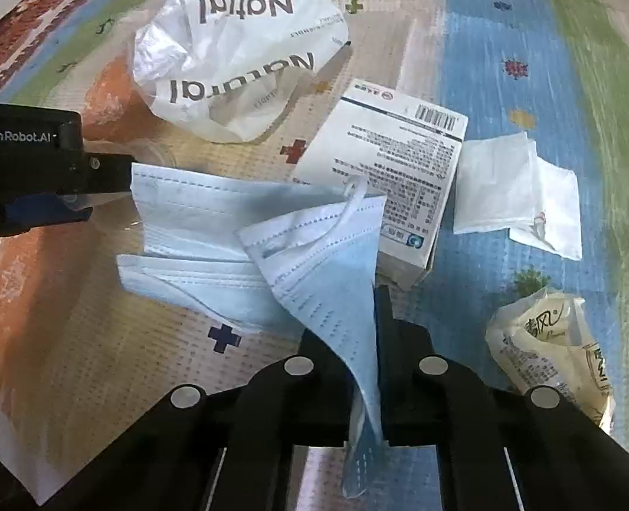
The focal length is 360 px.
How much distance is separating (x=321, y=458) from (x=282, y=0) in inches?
10.03

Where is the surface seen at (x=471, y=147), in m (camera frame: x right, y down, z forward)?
(0.089, -0.061, 0.187)

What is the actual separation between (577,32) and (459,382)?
372 millimetres

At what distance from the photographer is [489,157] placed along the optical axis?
176mm

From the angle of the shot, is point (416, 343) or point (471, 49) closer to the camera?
point (416, 343)

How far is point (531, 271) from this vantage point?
158mm

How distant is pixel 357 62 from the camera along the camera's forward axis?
23.9 cm

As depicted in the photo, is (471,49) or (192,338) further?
(471,49)

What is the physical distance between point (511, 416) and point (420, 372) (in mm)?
23

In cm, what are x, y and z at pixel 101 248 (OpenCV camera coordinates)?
(-13.5, 0.0, 20.0)

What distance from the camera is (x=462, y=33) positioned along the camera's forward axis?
242 mm

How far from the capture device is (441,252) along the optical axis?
16.9 centimetres

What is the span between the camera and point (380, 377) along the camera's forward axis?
7.9cm

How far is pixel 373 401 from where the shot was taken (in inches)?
2.93

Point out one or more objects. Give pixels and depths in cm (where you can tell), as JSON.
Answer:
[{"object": "white medicine box", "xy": [390, 172], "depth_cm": 16.2}, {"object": "blue face mask", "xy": [307, 248]}, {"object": "yellowish wrapper", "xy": [549, 349], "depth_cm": 11.6}, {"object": "crumpled white plastic bag", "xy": [225, 60], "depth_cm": 17.8}, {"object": "folded white tissue", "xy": [518, 195], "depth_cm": 15.7}]

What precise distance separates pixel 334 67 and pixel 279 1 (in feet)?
0.224

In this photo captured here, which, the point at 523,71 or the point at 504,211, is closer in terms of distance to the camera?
the point at 504,211

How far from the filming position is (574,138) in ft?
0.621
